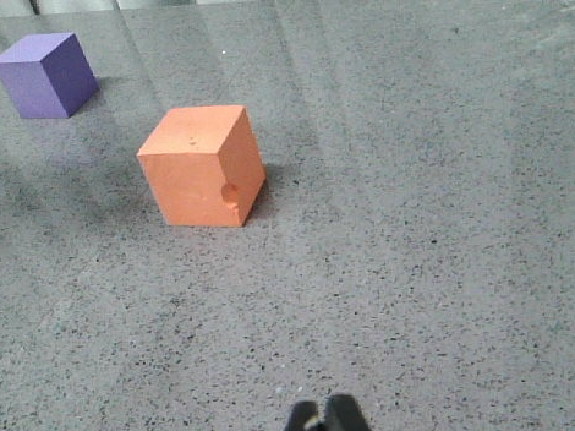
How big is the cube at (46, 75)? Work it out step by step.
True span ~ 9.2 cm
Edges: (27, 36), (67, 117)
Span in the image = sqrt((67 - 27)**2 + (117 - 36)**2) = 90 px
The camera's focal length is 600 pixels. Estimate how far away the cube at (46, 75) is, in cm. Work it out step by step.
Depth = focal length * true span / span in the image = 600 * 9.2 / 90 = 61.3 cm
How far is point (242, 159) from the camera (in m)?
0.42
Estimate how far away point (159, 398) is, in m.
0.33
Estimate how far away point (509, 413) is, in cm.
28.8
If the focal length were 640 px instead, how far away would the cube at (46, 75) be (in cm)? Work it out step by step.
Depth = focal length * true span / span in the image = 640 * 9.2 / 90 = 65.4 cm
